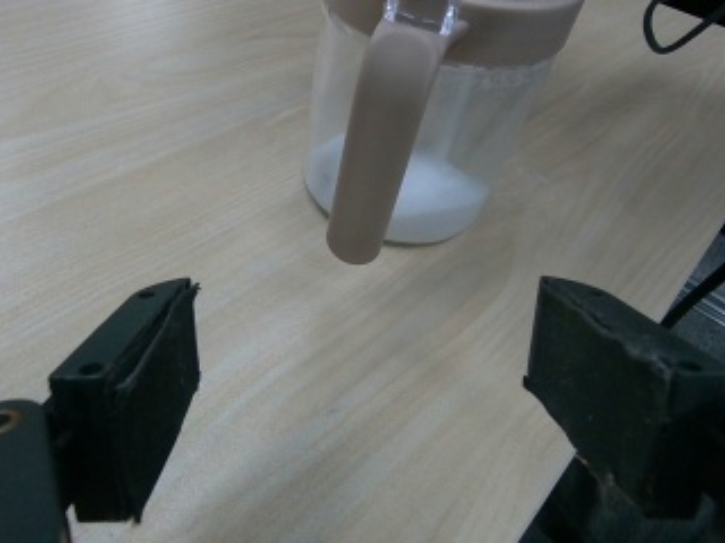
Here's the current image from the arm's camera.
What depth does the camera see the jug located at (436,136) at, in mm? 162 mm.
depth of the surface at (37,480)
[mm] 51 mm.
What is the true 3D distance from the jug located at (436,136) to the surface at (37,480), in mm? 142 mm.
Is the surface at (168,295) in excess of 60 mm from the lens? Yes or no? Yes.
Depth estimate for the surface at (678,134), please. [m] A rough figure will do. 0.30 m.
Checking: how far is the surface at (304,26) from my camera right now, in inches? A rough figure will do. 13 in.
